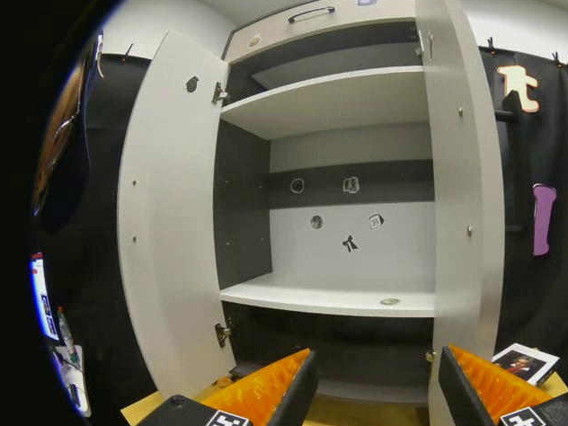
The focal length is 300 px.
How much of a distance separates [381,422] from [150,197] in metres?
0.68

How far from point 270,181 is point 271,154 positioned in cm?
9.6

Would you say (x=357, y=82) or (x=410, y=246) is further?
(x=410, y=246)

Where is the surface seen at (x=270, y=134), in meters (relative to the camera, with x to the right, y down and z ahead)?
(-0.051, -0.254, 0.789)

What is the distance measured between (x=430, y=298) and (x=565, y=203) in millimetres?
769

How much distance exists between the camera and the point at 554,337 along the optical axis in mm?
580

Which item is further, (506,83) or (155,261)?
(506,83)

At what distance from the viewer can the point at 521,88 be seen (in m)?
0.69

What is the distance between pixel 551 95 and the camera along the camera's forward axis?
2.076 ft

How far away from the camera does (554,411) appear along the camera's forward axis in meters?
0.04

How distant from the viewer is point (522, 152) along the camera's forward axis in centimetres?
67.0

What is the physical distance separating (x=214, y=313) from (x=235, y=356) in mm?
163

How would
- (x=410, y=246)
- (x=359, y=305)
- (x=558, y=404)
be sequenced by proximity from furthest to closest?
1. (x=410, y=246)
2. (x=359, y=305)
3. (x=558, y=404)

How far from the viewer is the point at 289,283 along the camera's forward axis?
681 millimetres

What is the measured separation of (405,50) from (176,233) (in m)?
0.63

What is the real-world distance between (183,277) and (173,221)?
128 millimetres

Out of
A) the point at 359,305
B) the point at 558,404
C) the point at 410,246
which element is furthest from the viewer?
the point at 410,246

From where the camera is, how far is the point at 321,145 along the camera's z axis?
2.521 ft

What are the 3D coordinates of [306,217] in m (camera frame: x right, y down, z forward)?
(0.061, 0.016, 0.790)

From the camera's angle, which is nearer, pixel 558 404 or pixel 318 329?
pixel 558 404

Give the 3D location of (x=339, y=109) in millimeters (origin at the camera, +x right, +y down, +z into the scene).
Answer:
(105, -261, 579)

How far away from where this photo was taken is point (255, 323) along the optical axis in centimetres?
74.5

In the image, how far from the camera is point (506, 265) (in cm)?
67.9
